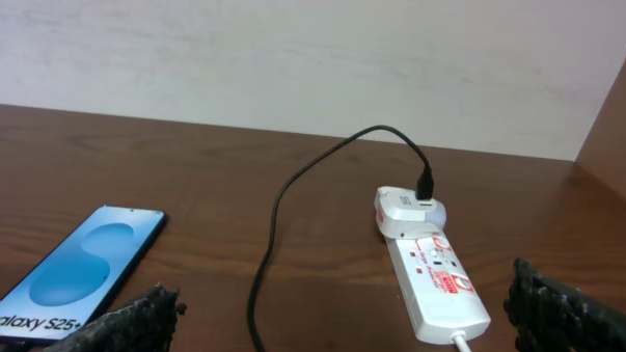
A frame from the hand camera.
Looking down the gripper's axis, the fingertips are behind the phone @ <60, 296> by 12 cm.
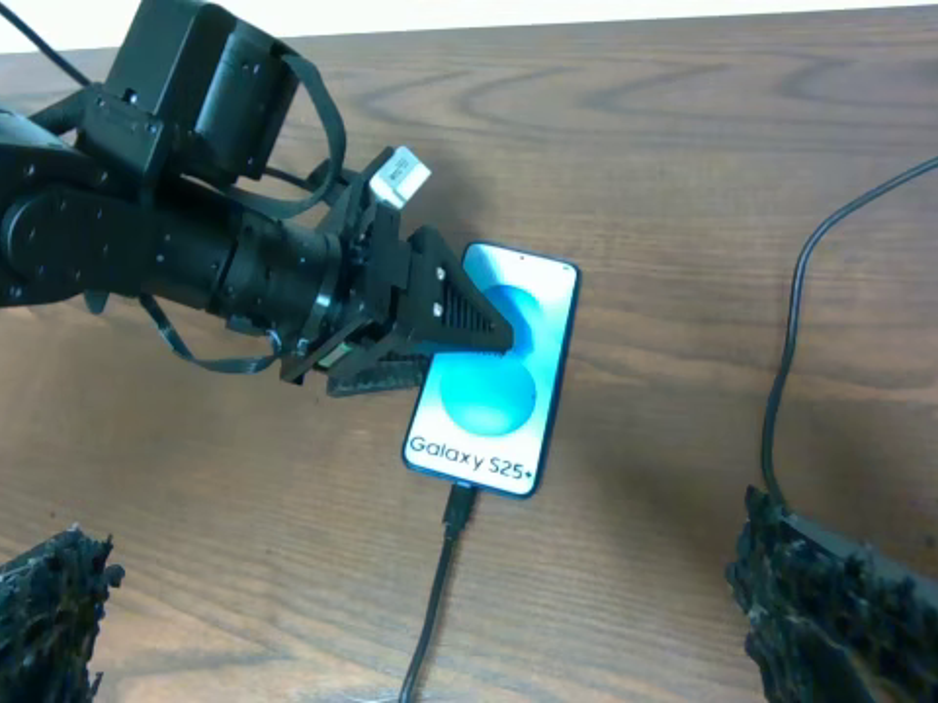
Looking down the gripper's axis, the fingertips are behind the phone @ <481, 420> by 23 cm.
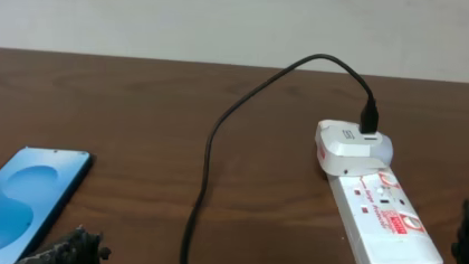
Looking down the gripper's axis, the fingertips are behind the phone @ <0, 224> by 14 cm.
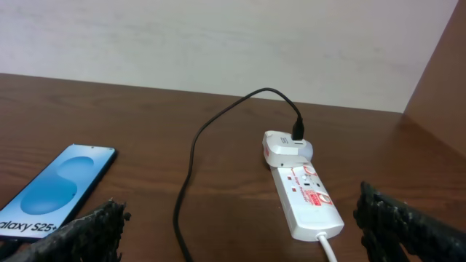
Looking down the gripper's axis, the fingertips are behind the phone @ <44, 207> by 12 cm.
